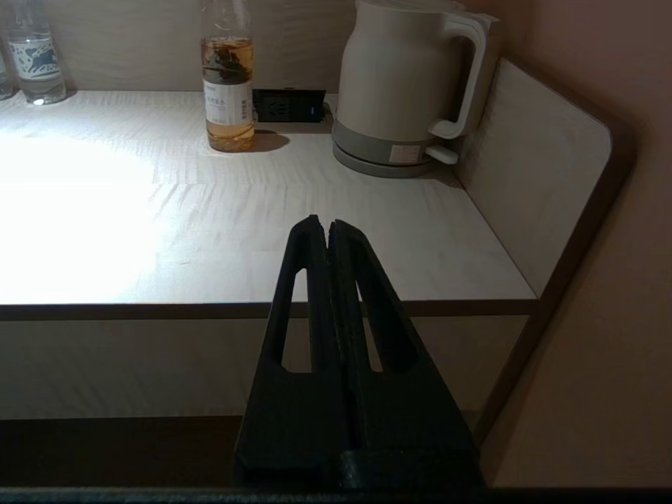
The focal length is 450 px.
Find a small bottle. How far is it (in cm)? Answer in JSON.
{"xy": [42, 82], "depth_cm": 69.7}
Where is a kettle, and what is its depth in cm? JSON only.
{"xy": [400, 75], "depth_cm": 48.9}
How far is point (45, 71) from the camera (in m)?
0.69
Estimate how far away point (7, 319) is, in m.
0.38
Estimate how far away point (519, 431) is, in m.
0.49
